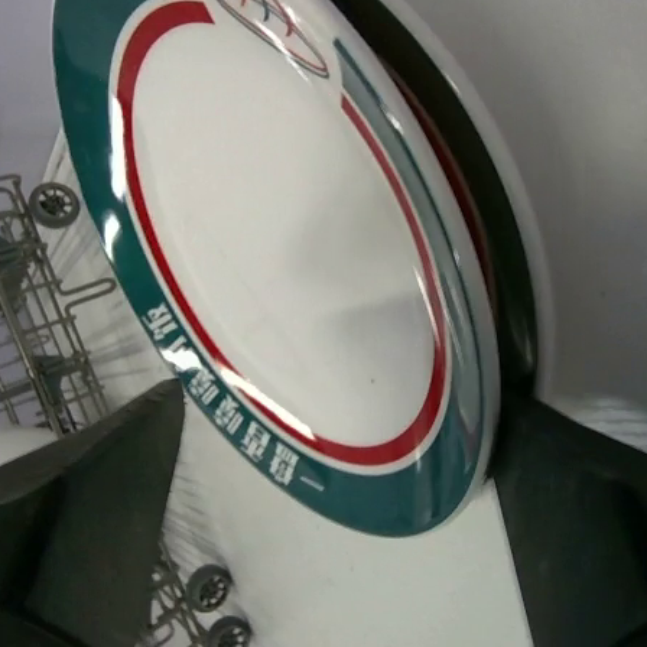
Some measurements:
Give the along-axis distance from the fingertip plane to the plate at <270, 202>. [inches] Leave out the unit. 2.8
Should the jaws be shifted right to match up with the plate at <270, 202>? Write 1 for yes and 0 for no. 0
